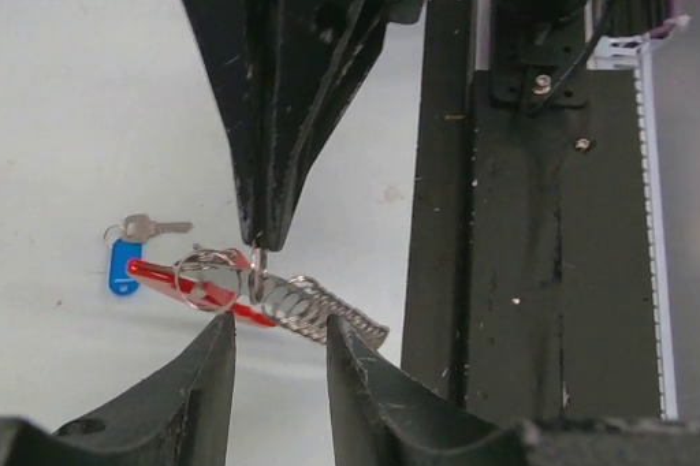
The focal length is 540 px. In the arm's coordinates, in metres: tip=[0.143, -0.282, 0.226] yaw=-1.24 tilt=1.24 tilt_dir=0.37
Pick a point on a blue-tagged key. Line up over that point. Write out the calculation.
Blue-tagged key: at (138, 227)
Spot straight below the gripper: (316, 406)
Error right in the image ≈ -0.130 m
Error up in the image ≈ 0.131 m
Image right, in the arm's axes = (cos(yaw), sin(yaw)) = (cos(-1.24), sin(-1.24)) = (0.325, -0.946)
Image up, in the arm's axes = (-sin(yaw), cos(yaw)) = (0.946, 0.325)
Move = error right * image right + error up * image up = -0.130 * (0.325, -0.946) + 0.131 * (0.946, 0.325) = (0.082, 0.166) m
Goal = tip + move = (0.143, -0.282) + (0.082, 0.166) = (0.225, -0.116) m
Length of the move = sqrt(0.082^2 + 0.166^2) = 0.185 m
Lined up already (within 0.02 m)? 0.185 >= 0.02, so no
